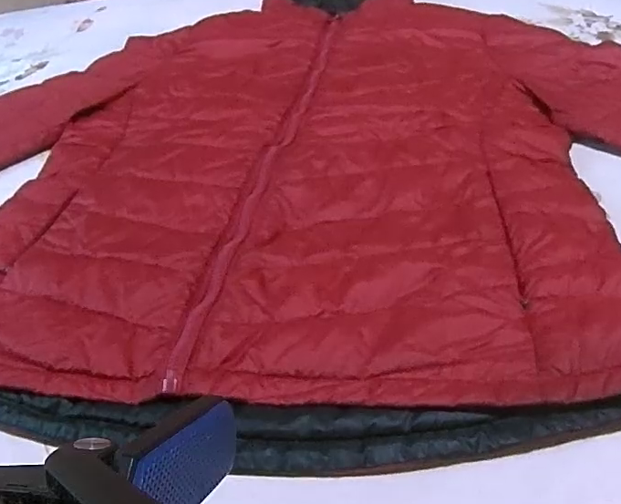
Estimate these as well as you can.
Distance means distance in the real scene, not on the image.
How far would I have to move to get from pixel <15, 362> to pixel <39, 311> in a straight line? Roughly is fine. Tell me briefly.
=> Around 3 centimeters, point to point.
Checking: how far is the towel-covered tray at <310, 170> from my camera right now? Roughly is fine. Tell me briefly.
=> I can't spot any towel-covered tray.
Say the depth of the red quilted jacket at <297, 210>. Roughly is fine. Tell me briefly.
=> 36 centimeters.
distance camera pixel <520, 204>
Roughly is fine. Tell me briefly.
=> Roughly 35 centimeters from the viewpoint.
